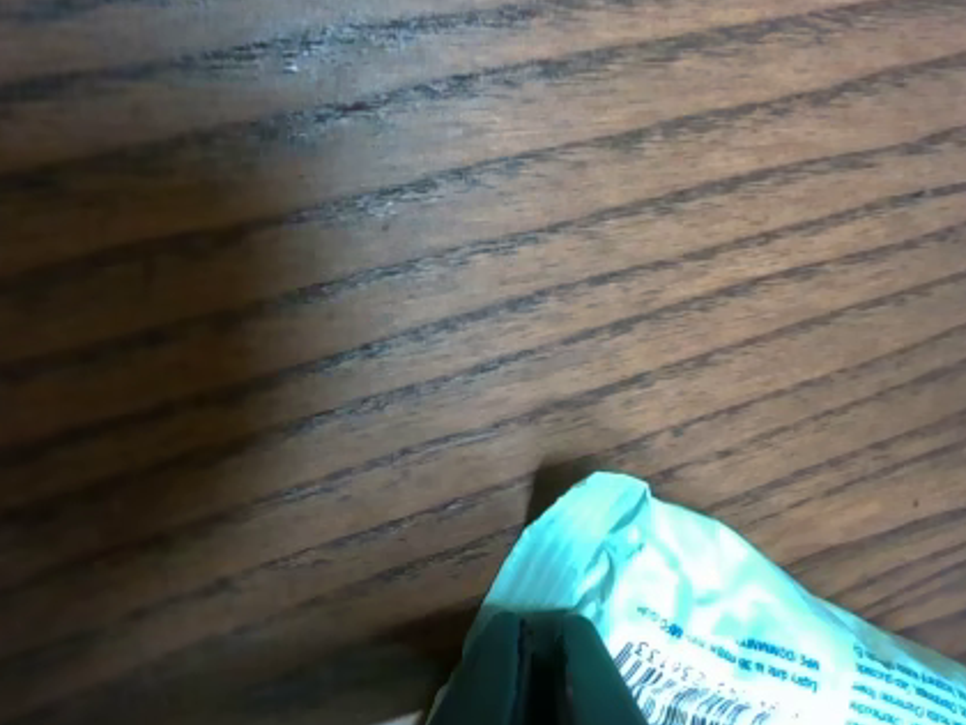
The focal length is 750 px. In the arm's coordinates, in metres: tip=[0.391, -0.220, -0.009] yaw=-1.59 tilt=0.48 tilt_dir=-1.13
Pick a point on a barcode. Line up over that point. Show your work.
Barcode: pixel (707, 723)
Going straight down, the gripper lands at: (520, 639)
Gap right in the image: about 0.020 m
Gap up in the image: about -0.009 m
Image right, in the arm's axes = (cos(yaw), sin(yaw)) = (cos(-1.59), sin(-1.59)) = (-0.019, -1.000)
Image up, in the arm's axes = (-sin(yaw), cos(yaw)) = (1.000, -0.019)
Move = gap right * image right + gap up * image up = 0.020 * (-0.019, -1.000) + (-0.009) * (1.000, -0.019) = (-0.009, -0.020) m
Goal = tip + move = (0.391, -0.220) + (-0.009, -0.020) = (0.382, -0.240) m
Distance to move = sqrt((-0.009)^2 + (-0.020)^2) = 0.022 m
Already lined up (within 0.02 m)? 0.022 >= 0.02, so no
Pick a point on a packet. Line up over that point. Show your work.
Packet: pixel (799, 705)
Going straight down, the gripper lands at: (520, 639)
Gap right in the image: about 0.032 m
Gap up in the image: about -0.007 m
Image right, in the arm's axes = (cos(yaw), sin(yaw)) = (cos(-1.59), sin(-1.59)) = (-0.019, -1.000)
Image up, in the arm's axes = (-sin(yaw), cos(yaw)) = (1.000, -0.019)
Move = gap right * image right + gap up * image up = 0.032 * (-0.019, -1.000) + (-0.007) * (1.000, -0.019) = (-0.008, -0.032) m
Goal = tip + move = (0.391, -0.220) + (-0.008, -0.032) = (0.383, -0.252) m
Distance to move = sqrt((-0.008)^2 + (-0.032)^2) = 0.033 m
Already lined up (within 0.02 m)? 0.033 >= 0.02, so no
